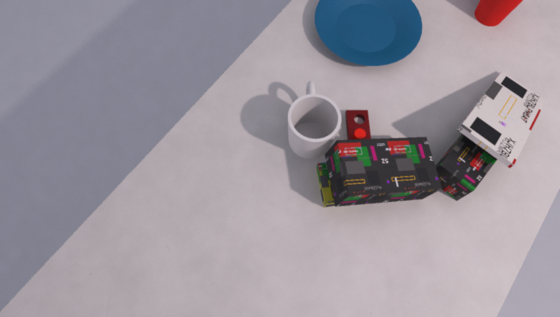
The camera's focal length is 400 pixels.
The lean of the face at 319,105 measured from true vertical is 3 degrees.
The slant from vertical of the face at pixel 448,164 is 90 degrees.
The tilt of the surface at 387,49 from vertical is 68 degrees.
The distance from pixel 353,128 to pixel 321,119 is 5 cm.
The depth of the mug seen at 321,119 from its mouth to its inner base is 7 cm.
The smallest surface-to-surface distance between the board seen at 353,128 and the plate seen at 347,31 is 7 cm.
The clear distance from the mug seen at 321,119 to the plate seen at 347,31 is 8 cm.
